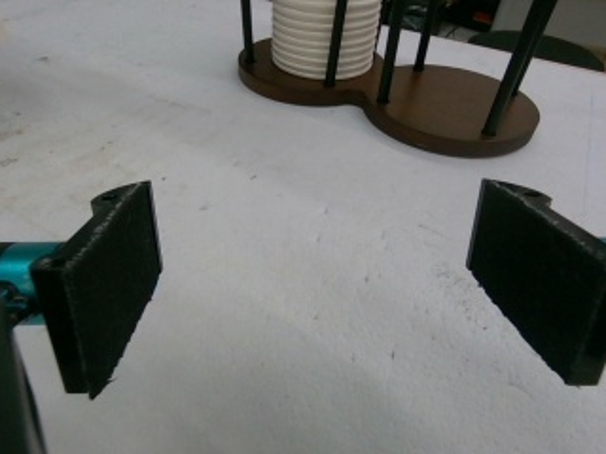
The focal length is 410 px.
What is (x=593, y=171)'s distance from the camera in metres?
0.229

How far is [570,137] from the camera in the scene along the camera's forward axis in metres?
0.256

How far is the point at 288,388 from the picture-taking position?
127 millimetres

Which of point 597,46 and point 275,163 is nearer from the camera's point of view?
point 275,163

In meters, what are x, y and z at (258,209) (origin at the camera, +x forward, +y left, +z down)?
(0.188, 0.021, -0.008)

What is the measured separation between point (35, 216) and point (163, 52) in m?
0.201

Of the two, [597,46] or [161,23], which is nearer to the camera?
[161,23]

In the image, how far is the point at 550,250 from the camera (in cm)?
8.3

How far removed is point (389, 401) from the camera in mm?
126

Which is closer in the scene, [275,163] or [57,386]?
[57,386]

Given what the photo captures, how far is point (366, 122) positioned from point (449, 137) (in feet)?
0.170

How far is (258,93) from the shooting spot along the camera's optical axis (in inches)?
10.80

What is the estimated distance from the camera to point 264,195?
195 millimetres

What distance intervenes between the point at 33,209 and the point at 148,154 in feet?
0.205

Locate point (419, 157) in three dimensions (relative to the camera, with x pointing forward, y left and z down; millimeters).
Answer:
(228, -63, -38)

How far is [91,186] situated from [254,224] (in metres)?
0.083

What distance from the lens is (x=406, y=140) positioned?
236 millimetres

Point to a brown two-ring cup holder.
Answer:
(440, 101)
